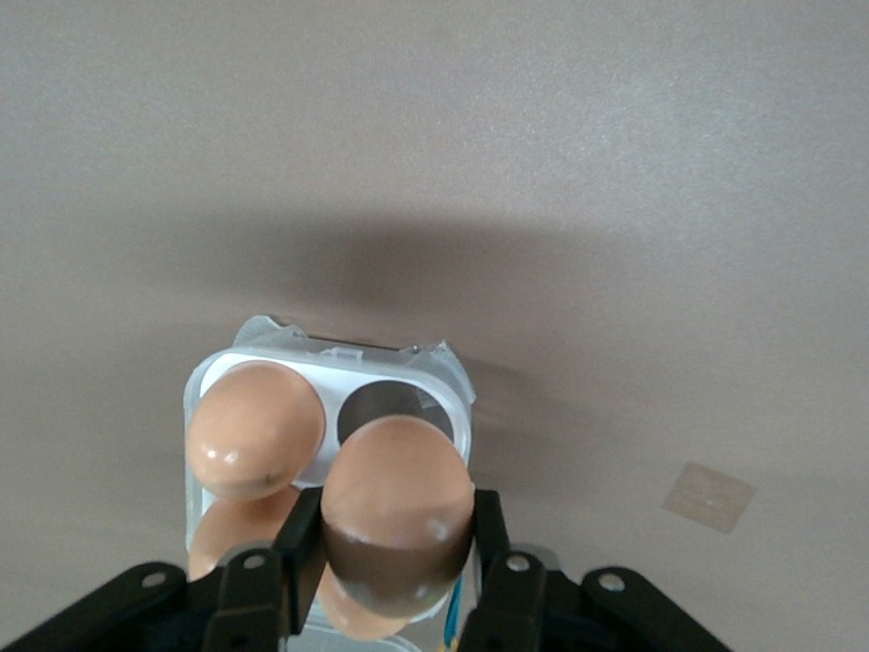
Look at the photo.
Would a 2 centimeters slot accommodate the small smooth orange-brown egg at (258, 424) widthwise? nope
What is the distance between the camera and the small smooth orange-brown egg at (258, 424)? I'd estimate 16.7 centimeters.
